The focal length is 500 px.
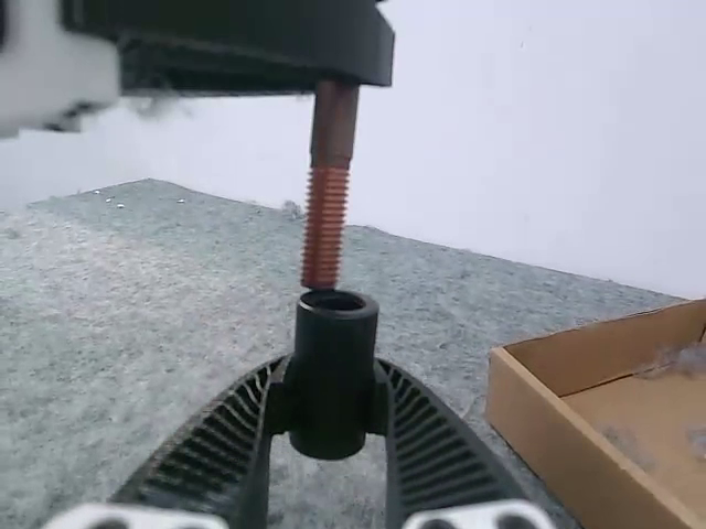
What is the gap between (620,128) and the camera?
362 millimetres

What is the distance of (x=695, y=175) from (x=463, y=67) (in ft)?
0.61

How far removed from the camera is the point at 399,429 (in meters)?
0.10

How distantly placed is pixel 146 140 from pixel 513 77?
0.44 m

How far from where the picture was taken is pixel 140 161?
632 millimetres

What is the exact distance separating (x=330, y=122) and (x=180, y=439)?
0.237 ft

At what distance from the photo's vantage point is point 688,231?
36.4cm

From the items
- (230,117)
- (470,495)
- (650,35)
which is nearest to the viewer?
(470,495)

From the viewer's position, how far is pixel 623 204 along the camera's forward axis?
1.243 ft

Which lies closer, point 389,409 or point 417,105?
point 389,409

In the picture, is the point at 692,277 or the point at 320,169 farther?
the point at 692,277

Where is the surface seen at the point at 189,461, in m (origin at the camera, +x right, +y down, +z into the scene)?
(-0.028, 0.036, 0.089)

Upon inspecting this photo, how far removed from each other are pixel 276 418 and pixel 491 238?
362 mm

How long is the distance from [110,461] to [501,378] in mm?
180

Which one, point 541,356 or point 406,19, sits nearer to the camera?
point 541,356

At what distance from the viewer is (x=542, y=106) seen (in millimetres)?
383

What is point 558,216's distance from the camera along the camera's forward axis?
0.41 m

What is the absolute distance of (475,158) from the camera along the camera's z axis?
424mm

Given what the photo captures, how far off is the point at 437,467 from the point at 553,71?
14.18 inches

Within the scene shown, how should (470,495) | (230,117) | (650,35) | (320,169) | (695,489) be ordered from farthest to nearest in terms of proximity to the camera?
(230,117)
(650,35)
(695,489)
(320,169)
(470,495)

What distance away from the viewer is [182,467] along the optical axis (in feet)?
0.29

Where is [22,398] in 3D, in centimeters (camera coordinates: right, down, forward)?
(-16.8, 7.1, 25.7)

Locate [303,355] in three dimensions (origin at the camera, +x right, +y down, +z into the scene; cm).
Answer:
(-1.1, 2.2, 11.7)
